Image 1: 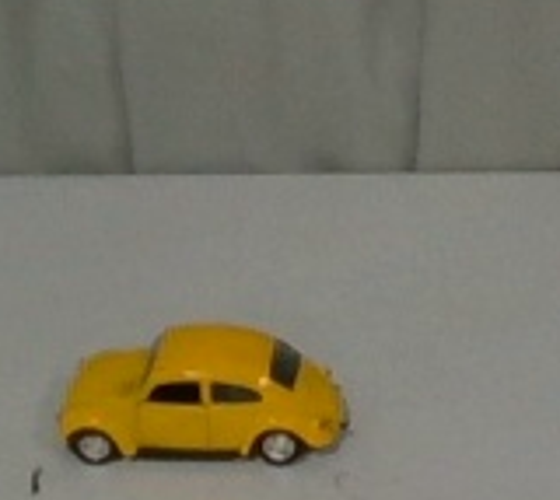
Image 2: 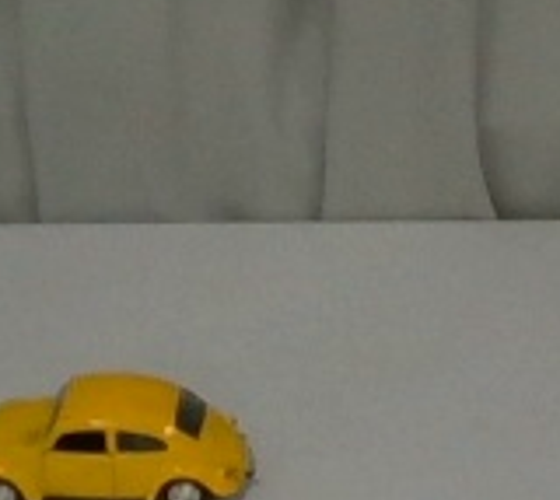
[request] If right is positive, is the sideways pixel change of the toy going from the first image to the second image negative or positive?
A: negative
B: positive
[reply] A
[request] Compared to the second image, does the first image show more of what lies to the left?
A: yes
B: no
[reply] A
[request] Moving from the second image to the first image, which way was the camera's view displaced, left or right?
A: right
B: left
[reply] B
